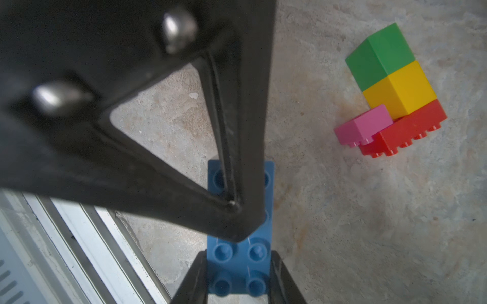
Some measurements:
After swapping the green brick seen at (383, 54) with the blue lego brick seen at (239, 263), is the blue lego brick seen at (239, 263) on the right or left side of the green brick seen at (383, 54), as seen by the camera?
Right.
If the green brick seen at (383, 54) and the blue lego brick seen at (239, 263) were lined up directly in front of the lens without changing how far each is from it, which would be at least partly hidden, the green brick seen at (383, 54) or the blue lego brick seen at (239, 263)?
The green brick.
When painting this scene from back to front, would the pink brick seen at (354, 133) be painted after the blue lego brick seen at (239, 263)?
No.
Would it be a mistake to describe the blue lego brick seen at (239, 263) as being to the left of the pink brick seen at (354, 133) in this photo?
No.
